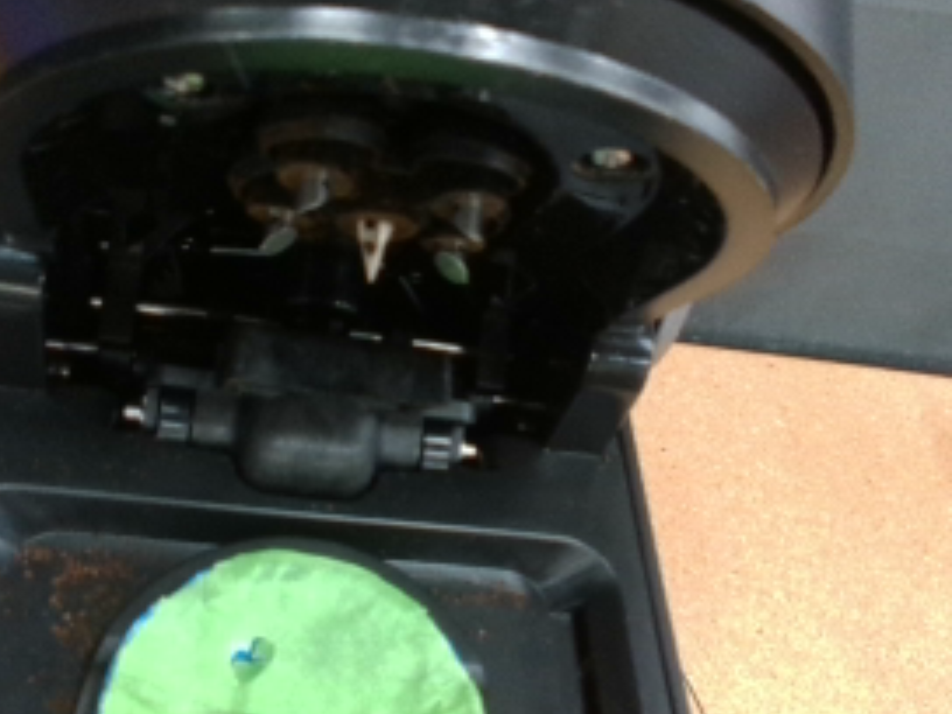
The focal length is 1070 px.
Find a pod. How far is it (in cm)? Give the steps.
Location: (288, 698)
Endpoints: (89, 677), (474, 677)
Apparent span = 474 − 89 = 385 px
Real span ≈ 5.4 cm
Distance from the camera = focal length × real span ÷ apparent span = 1070 × 5.4 ÷ 385 = 15.0 cm
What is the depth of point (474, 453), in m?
0.186
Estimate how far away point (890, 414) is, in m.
0.613
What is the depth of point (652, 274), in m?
0.146
